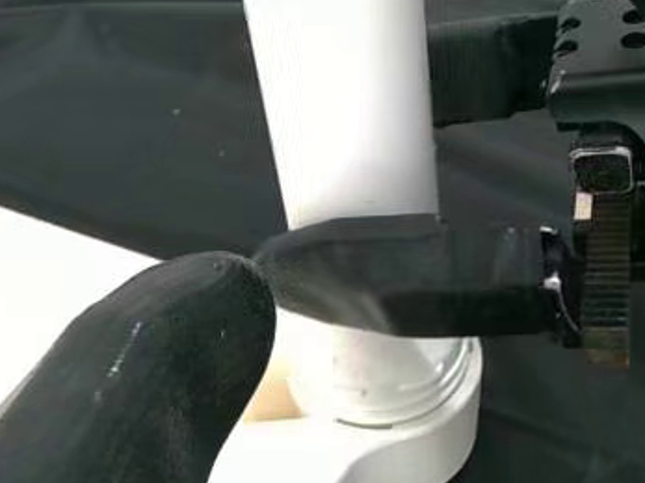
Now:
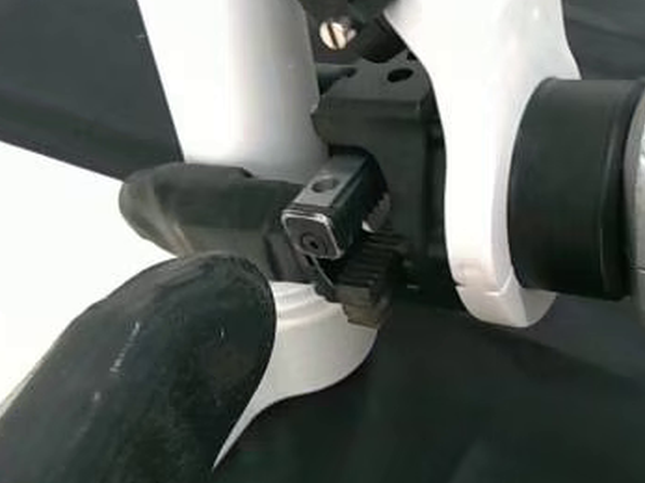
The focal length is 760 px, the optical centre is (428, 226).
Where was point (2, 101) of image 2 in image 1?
[34, 178]
